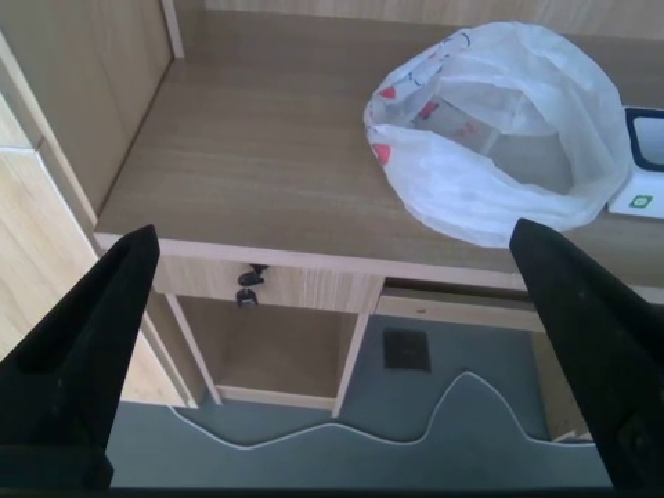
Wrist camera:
**Tell me the distance from the camera to the spot at (150, 194).
A: 72.9 cm B: 50.5 cm C: 105.2 cm**
B: 50.5 cm

**What's the depth to the spot at (180, 447)?
A: 52.1 cm B: 98.3 cm**
B: 98.3 cm

**From this vantage point, how far off is the spot at (401, 219)?
A: 17.9 cm B: 87.8 cm C: 30.4 cm D: 51.7 cm**
D: 51.7 cm

**The spot at (614, 289) nearer to the lens than the spot at (181, 473)?
A: Yes B: No**
A: Yes

